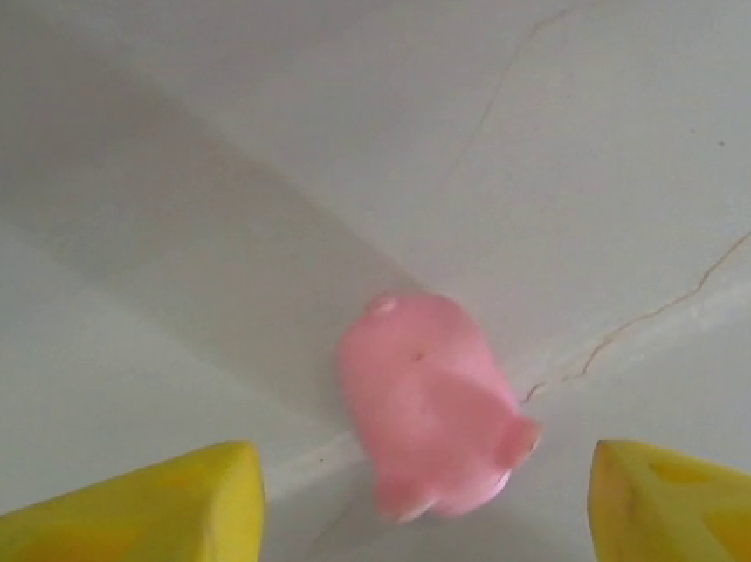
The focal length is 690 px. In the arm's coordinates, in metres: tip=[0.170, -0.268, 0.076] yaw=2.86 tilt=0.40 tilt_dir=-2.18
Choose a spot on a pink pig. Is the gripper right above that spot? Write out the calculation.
Pink pig: at (442, 430)
Where the gripper would land: (405, 407)
Error right in the image ≈ 0.006 m
Error up in the image ≈ -0.004 m
Image right, in the arm's axes = (cos(yaw), sin(yaw)) = (cos(2.86), sin(2.86)) = (-0.961, 0.278)
Image up, in the arm's axes = (-sin(yaw), cos(yaw)) = (-0.278, -0.961)
Move = error right * image right + error up * image up = 0.006 * (-0.961, 0.278) + (-0.004) * (-0.278, -0.961) = (-0.005, 0.006) m
Target = tip + move = (0.170, -0.268) + (-0.005, 0.006) = (0.165, -0.262) m
Length of the move = sqrt((-0.005)^2 + 0.006^2) = 0.008 m
Lined up (within 0.02 m)? 0.008 < 0.02, so yes
